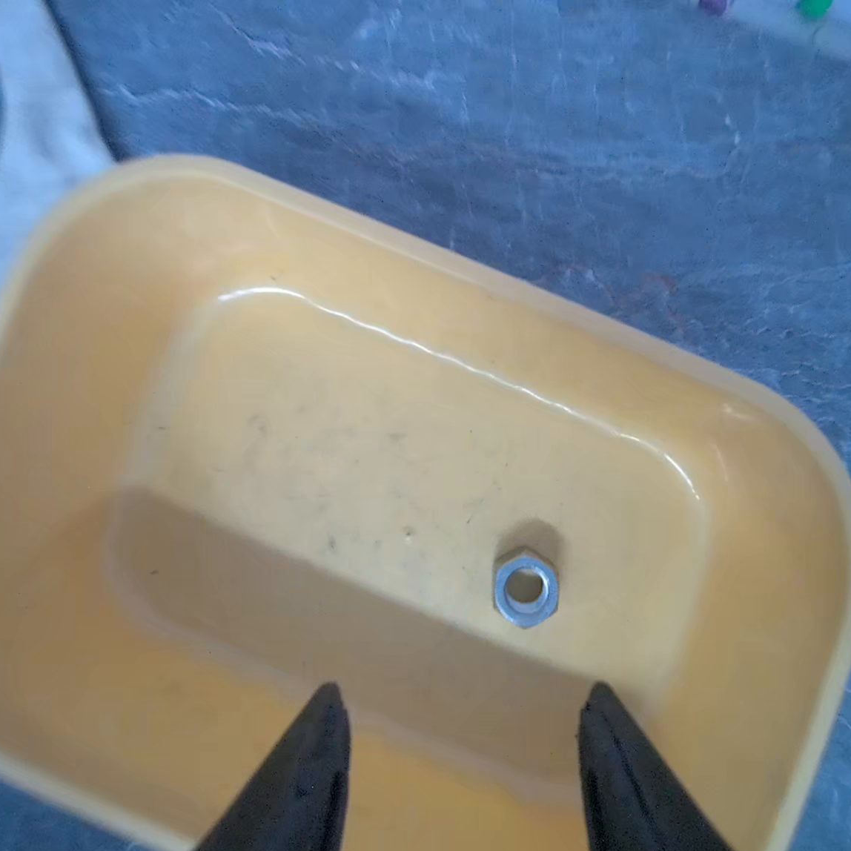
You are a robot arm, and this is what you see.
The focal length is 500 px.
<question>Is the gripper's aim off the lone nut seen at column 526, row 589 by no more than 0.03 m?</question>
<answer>No.</answer>
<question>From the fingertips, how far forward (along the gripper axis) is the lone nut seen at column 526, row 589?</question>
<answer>Estimated 3.1 in.</answer>
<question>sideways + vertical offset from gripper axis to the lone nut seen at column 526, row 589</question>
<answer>Move 1.0 in to the right and 1.7 in down.</answer>
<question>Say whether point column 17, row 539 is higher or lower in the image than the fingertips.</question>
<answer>In the image, point column 17, row 539 appears higher than the fingertips.</answer>
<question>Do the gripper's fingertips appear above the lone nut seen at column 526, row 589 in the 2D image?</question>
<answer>No.</answer>
